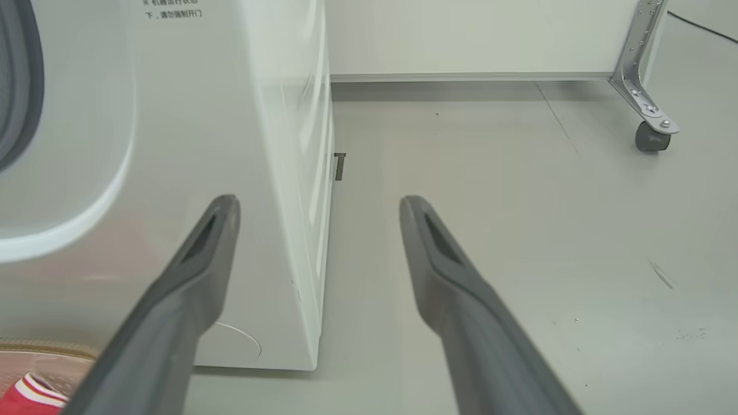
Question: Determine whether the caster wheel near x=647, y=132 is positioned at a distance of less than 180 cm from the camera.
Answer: Yep

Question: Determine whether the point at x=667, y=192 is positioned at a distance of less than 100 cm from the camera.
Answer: Yep

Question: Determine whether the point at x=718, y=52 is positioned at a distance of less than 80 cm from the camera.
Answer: Nope

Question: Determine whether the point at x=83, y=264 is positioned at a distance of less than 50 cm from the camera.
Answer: Yep

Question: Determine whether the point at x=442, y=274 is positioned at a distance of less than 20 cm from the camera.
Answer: Yep

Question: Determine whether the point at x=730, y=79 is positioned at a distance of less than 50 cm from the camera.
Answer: Nope

